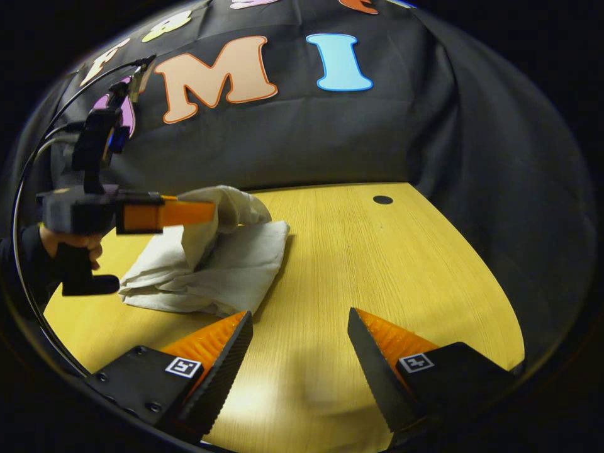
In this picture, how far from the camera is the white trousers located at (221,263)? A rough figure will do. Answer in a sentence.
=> As far as I can tell, the white trousers located at (221,263) are 30 cm from the camera.
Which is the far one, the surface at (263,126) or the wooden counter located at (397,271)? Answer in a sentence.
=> Out of the surface at (263,126) and the wooden counter located at (397,271), the one further from the camera is the surface at (263,126).
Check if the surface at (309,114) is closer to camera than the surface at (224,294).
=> No
